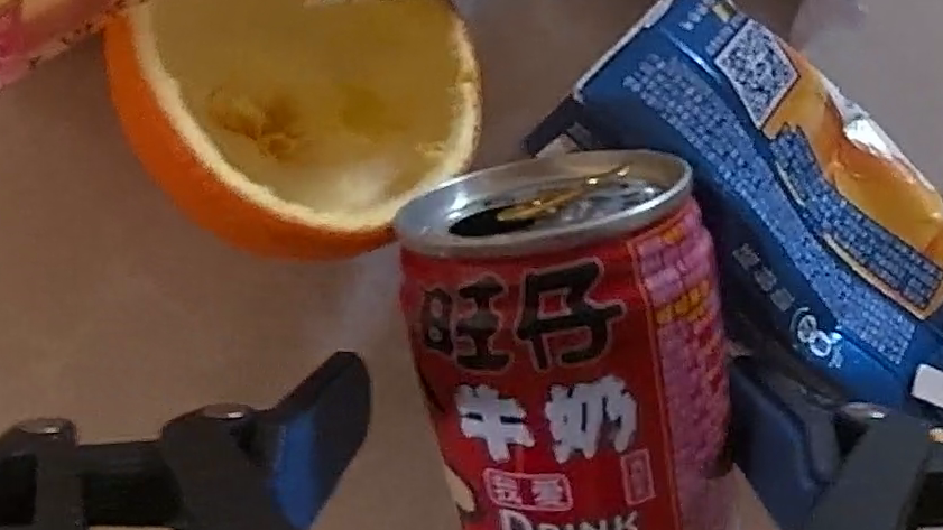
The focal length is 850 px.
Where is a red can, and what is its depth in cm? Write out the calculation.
Position in the image: (570, 384)
Opposite edges: (425, 402), (726, 357)
Size in the image = sqrt((726 - 425)**2 + (402 - 357)**2) = 304 px
Real size ~ 4.4 cm
Depth = focal length * real size / size in the image = 850 * 4.4 / 304 = 12.3 cm
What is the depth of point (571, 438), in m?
0.12
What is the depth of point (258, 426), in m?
0.10
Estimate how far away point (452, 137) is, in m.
0.16
